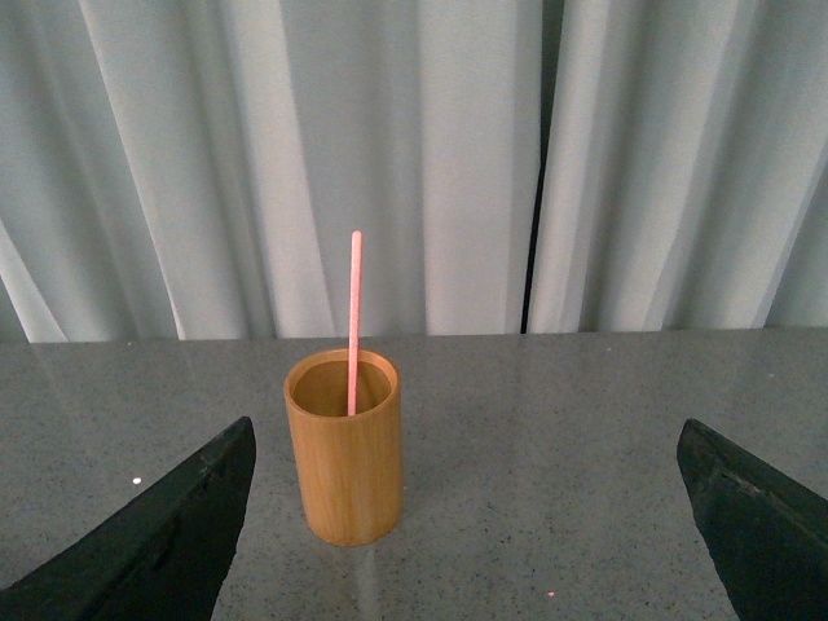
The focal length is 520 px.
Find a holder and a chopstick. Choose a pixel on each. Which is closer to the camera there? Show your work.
Holder: pixel (347, 472), depth ≈ 35.2 cm
Chopstick: pixel (355, 325), depth ≈ 39.4 cm
Compare the depths: 35.2 < 39.4
Closer to the camera: holder
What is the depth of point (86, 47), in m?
0.514
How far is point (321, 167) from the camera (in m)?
0.540
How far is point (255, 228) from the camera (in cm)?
62.3
